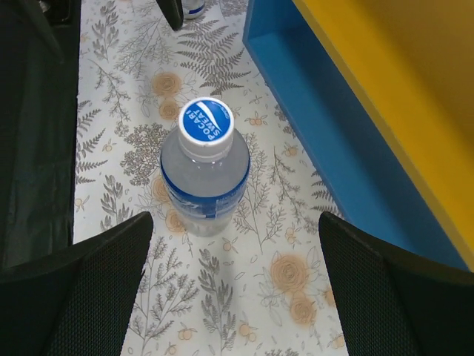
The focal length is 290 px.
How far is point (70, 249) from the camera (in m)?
0.095
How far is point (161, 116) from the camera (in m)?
0.379
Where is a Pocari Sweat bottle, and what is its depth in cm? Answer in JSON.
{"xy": [204, 159], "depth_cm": 16.0}
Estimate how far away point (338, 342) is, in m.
0.314
